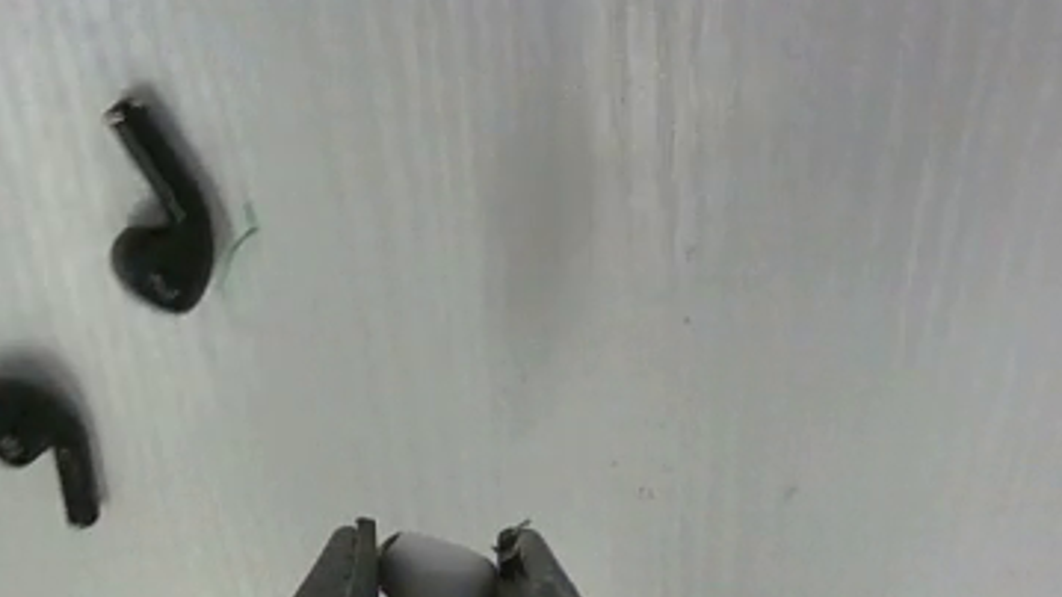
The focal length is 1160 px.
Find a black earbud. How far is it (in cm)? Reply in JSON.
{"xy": [158, 255], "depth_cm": 17.4}
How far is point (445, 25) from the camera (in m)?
0.163
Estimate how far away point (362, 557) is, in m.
0.131
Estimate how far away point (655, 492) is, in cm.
20.8
